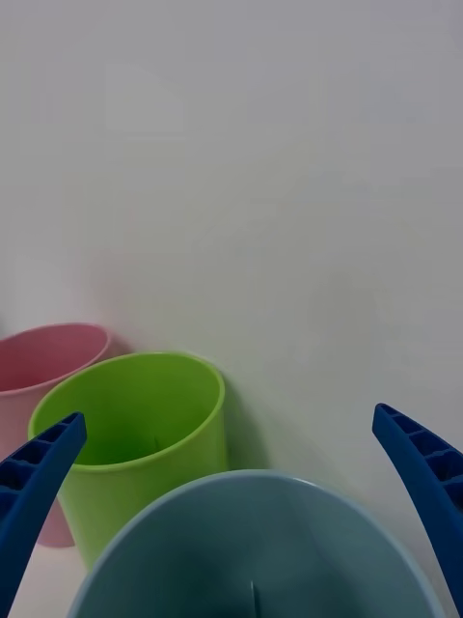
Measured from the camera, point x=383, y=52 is 19 centimetres away.
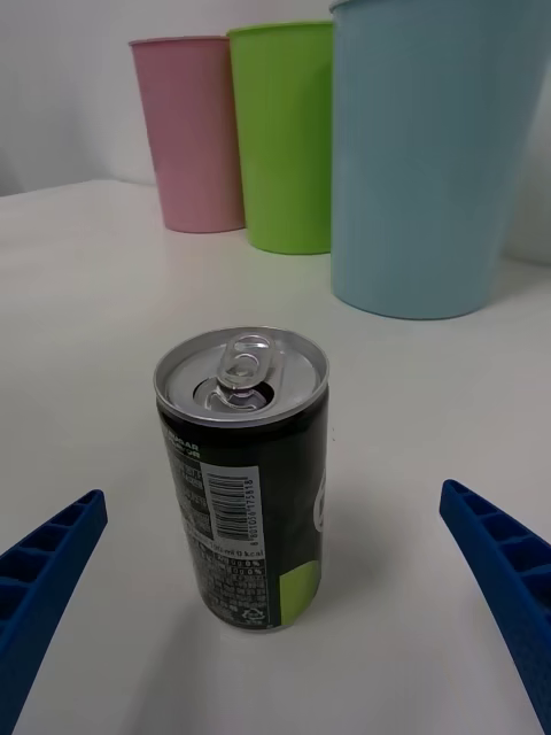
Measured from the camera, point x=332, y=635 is 17 centimetres away.
